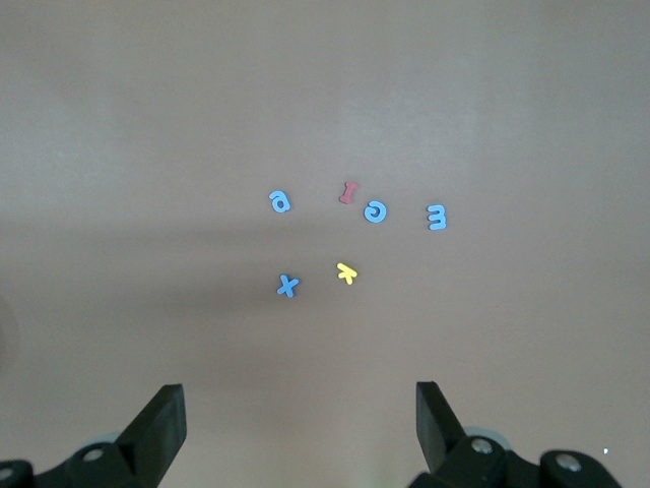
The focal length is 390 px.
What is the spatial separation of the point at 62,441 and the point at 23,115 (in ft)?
1.79

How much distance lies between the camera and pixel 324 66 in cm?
56.3

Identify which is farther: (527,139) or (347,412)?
(347,412)

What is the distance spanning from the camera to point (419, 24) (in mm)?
550

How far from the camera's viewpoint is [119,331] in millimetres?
641

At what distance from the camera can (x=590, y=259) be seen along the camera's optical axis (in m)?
0.60

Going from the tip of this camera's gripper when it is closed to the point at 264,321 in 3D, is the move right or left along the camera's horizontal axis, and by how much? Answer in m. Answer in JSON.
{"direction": "left", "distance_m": 0.089}

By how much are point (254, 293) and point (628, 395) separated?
0.63 metres

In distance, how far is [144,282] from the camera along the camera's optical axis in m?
0.62

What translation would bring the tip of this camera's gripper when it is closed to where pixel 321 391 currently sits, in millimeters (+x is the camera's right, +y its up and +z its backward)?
(1, -182, -484)

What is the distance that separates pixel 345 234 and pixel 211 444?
0.43 m

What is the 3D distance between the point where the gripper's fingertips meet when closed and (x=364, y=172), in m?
0.46

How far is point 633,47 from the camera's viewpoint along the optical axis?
54.7 centimetres

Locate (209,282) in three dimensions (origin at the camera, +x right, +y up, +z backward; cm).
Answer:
(-18.6, -5.8, -62.2)

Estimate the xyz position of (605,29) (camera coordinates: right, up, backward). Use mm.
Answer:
(389, 301, -544)

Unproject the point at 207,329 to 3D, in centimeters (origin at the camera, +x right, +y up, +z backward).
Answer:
(-19.3, -13.6, -63.6)

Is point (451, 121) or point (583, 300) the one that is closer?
point (451, 121)

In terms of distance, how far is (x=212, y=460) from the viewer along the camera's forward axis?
2.220 feet

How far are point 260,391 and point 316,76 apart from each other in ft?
1.65

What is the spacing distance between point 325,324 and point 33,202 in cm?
49.7

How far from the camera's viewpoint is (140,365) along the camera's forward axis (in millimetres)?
650

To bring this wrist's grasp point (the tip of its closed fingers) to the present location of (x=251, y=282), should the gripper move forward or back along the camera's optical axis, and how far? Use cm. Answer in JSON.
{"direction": "forward", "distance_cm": 45.6}

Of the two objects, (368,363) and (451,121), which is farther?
(368,363)

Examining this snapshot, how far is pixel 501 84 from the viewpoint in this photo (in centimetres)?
56.1

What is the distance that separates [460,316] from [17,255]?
71.3 cm
